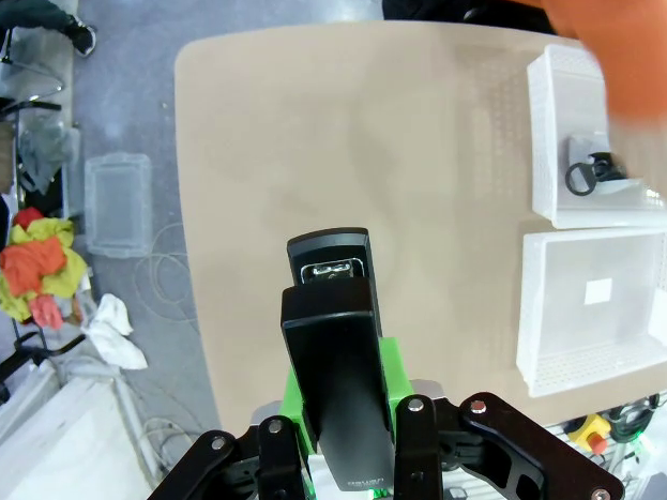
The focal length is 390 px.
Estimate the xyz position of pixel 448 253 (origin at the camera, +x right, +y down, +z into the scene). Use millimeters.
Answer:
(147, 4, 485)

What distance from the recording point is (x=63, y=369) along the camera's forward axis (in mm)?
1459

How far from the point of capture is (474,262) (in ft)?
1.61

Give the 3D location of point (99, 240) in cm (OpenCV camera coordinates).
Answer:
(-90.9, -4.2, 131.9)

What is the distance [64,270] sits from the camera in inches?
47.58

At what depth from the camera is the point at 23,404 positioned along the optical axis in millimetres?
1170

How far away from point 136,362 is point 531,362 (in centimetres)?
147.4

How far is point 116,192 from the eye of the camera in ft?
4.21

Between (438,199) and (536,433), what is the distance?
16.10 inches

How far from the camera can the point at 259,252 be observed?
461 millimetres

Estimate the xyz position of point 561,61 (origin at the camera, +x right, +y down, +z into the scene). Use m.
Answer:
(0.323, -0.269, 0.440)

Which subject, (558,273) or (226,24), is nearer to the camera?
(558,273)

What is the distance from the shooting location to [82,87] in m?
1.18

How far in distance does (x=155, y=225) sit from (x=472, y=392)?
47.25 inches

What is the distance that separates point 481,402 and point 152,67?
146.2 centimetres

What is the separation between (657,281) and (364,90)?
0.53m

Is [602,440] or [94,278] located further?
[94,278]

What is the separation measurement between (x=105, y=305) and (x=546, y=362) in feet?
4.94

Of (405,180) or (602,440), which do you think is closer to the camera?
(405,180)

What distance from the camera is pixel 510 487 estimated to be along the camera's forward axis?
8.5 centimetres

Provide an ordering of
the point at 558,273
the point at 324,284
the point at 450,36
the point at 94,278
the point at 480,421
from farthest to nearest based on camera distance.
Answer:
the point at 94,278 → the point at 558,273 → the point at 450,36 → the point at 324,284 → the point at 480,421

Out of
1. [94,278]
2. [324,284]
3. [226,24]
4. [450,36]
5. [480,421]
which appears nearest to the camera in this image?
[480,421]

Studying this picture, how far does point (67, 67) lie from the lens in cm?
115.3
